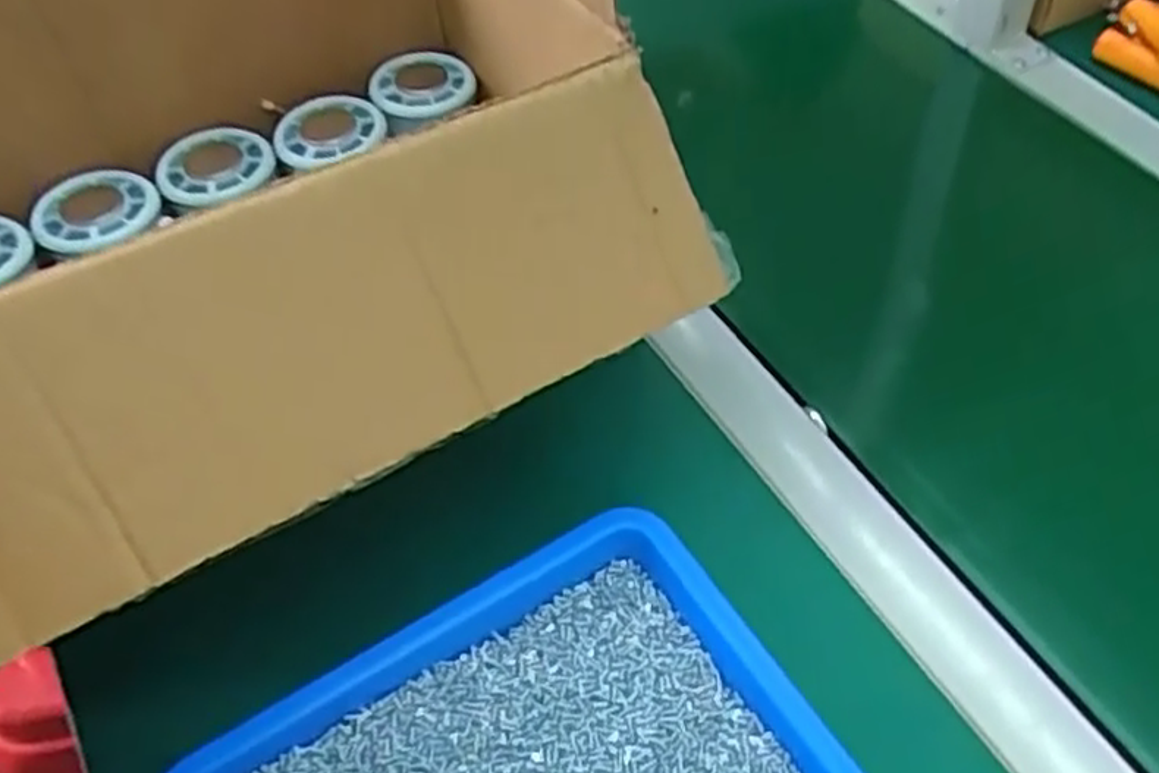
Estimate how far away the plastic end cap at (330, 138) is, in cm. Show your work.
Opposite edges: (274, 150), (383, 114)
Physical span ~ 6.0 cm
Span in the image = sqrt((383 - 274)**2 + (150 - 114)**2) = 115 px
Focal length ~ 970 px
Distance = focal length * physical span / span in the image = 970 * 6.0 / 115 = 50.6 cm
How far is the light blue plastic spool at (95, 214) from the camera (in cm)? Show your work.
Opposite edges: (31, 235), (155, 186)
Physical span ~ 6.5 cm
Span in the image = sqrt((155 - 31)**2 + (235 - 186)**2) = 133 px
Distance = focal length * physical span / span in the image = 970 * 6.5 / 133 = 47.4 cm
